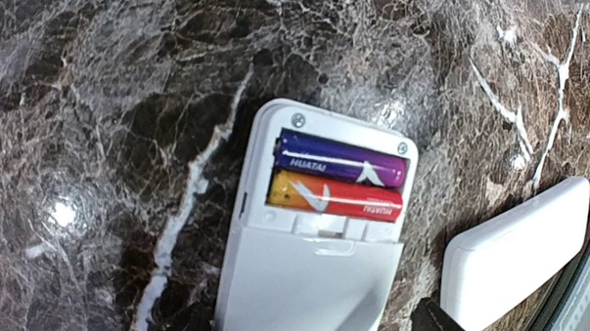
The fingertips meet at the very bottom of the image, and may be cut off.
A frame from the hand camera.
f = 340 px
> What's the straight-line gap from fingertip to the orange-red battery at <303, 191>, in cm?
approx. 4.0 centimetres
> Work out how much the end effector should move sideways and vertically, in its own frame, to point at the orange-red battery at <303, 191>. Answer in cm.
0.3 centimetres to the left and 3.7 centimetres up
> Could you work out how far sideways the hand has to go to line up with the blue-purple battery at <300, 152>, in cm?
0.4 centimetres to the left
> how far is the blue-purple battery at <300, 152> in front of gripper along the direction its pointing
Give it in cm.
approx. 1.9 centimetres
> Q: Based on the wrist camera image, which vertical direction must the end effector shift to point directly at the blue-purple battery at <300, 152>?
up
